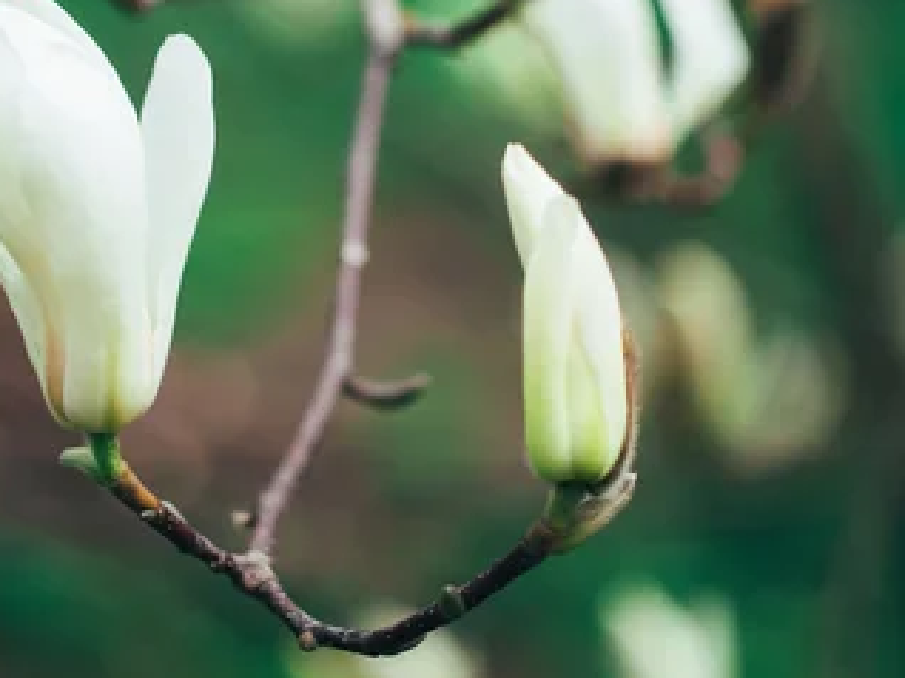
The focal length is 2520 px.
- the magnolia blossom petal seen at (567, 331) actual length (centimetres): 5.9
- the magnolia blossom petal seen at (567, 331) - width (centimetres): 1.7
